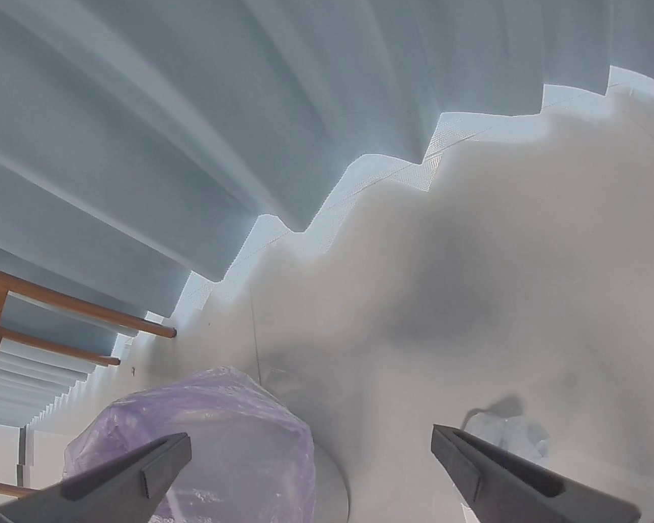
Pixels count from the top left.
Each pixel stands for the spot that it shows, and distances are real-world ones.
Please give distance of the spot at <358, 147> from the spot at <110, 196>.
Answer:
15.5 in.
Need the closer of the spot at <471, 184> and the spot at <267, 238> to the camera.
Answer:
The spot at <471, 184>.
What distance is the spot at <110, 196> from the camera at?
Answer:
12.0 in.
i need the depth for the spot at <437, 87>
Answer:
14.3 in.
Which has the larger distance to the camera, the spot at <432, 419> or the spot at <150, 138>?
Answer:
The spot at <150, 138>.
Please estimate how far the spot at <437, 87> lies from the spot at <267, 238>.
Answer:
15.7 in.
